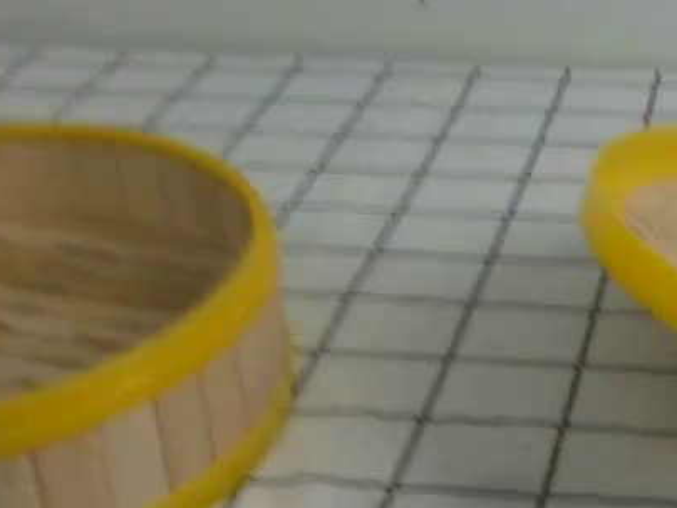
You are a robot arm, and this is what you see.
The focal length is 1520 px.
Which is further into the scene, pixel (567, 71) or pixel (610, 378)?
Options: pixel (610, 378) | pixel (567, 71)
pixel (567, 71)
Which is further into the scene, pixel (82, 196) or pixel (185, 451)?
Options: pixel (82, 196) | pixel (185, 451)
pixel (82, 196)
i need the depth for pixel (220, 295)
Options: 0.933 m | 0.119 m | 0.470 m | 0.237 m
0.470 m
